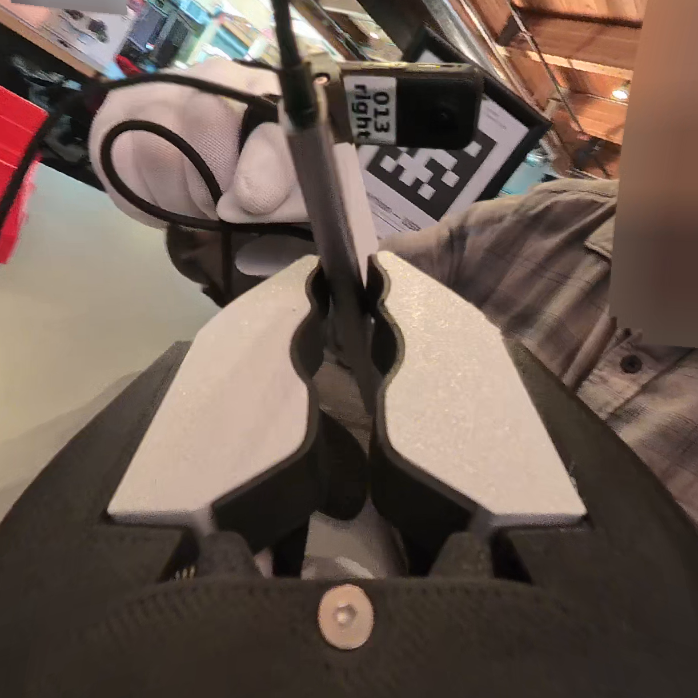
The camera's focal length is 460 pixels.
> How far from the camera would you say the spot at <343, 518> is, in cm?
40.5 centimetres.
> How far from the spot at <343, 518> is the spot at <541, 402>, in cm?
35.1 centimetres.
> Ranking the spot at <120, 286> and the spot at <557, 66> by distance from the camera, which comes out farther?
The spot at <557, 66>.
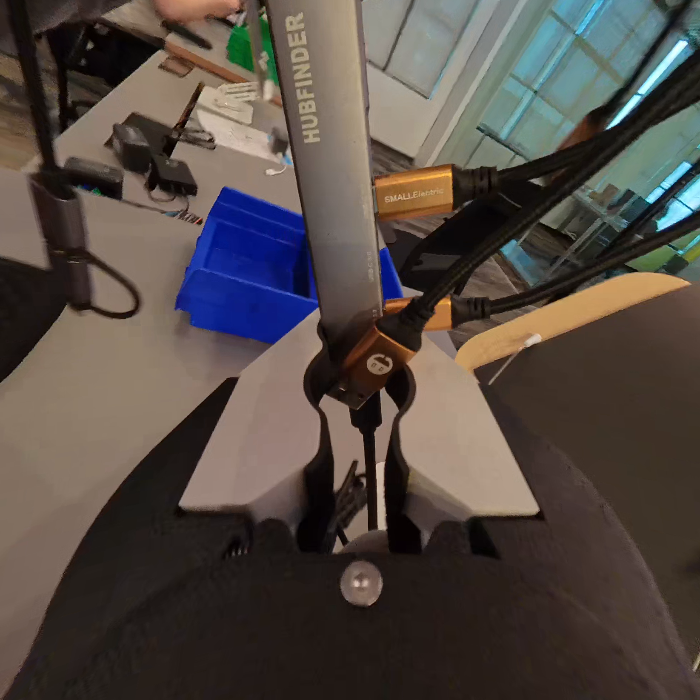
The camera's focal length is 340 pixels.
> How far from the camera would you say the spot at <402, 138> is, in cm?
478.2 centimetres.
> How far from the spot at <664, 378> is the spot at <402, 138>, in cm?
544.4 centimetres.
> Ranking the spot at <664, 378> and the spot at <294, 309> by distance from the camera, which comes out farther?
The spot at <294, 309>.
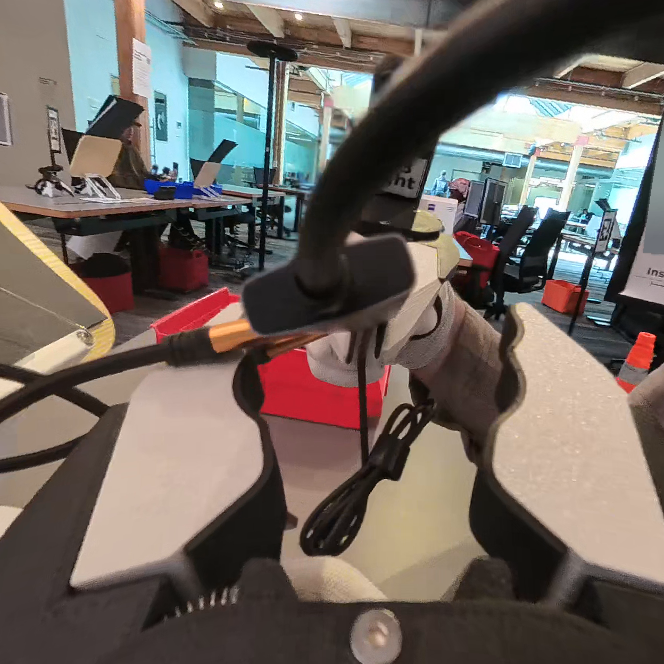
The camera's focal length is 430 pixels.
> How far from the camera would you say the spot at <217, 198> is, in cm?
360.8 centimetres.
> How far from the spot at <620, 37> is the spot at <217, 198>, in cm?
365.9 centimetres.
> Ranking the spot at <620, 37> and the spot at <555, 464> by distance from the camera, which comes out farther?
The spot at <620, 37>.
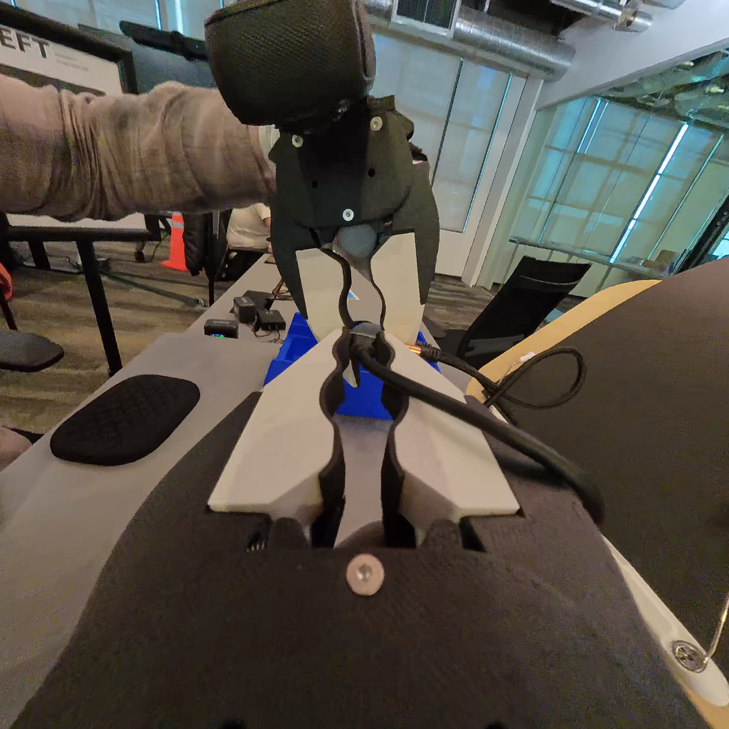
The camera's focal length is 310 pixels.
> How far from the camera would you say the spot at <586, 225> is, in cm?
498.6 centimetres.
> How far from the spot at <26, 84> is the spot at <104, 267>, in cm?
362.7 centimetres.
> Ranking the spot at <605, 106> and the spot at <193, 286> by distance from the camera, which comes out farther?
The spot at <605, 106>.
